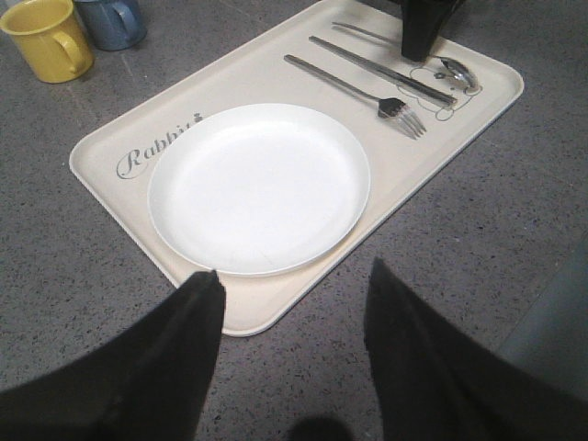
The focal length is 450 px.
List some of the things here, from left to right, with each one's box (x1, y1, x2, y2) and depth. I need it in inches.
1. yellow mug: [0, 0, 94, 83]; 18.2 in
2. beige tray: [70, 0, 524, 336]; 16.7 in
3. blue mug: [74, 0, 147, 51]; 20.2 in
4. white plate: [148, 104, 370, 276]; 15.2 in
5. silver fork: [284, 54, 426, 139]; 16.9 in
6. silver knife: [309, 36, 458, 107]; 18.0 in
7. silver spoon: [332, 22, 480, 92]; 18.0 in

